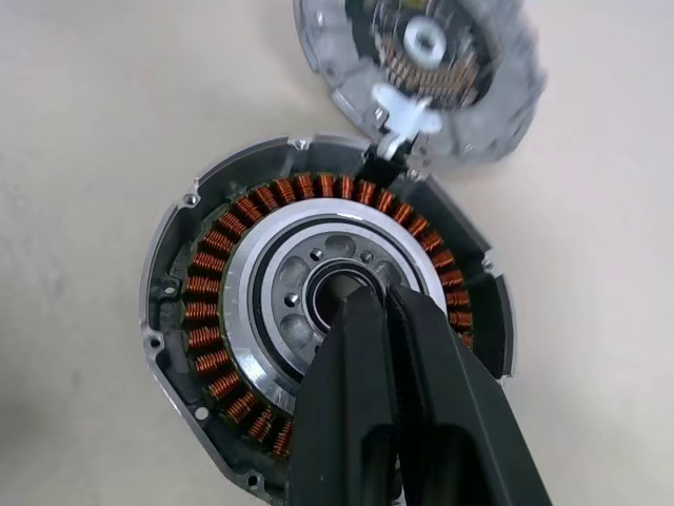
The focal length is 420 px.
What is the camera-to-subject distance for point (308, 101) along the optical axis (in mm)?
156

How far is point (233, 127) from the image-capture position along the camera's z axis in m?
0.14

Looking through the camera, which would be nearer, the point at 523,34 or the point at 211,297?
the point at 211,297

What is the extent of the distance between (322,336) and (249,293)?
22mm

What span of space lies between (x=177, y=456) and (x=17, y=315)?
0.06 metres

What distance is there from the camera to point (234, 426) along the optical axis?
95 mm

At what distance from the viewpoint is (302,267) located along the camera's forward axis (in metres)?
0.11

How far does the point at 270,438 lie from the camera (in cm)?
9.7

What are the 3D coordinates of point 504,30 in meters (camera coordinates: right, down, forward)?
(0.063, -0.081, 0.150)

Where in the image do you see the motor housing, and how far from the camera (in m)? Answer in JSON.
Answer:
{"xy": [221, 316], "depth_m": 0.102}

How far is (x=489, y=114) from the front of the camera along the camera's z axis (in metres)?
0.14

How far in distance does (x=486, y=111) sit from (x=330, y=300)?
0.09 meters

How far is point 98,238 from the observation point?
0.394 feet

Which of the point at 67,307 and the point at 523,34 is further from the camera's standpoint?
the point at 523,34

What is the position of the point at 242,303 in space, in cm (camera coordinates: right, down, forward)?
(-2.2, 1.2, 10.4)

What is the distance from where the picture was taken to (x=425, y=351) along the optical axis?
6.7cm

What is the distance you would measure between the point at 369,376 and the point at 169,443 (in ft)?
0.25
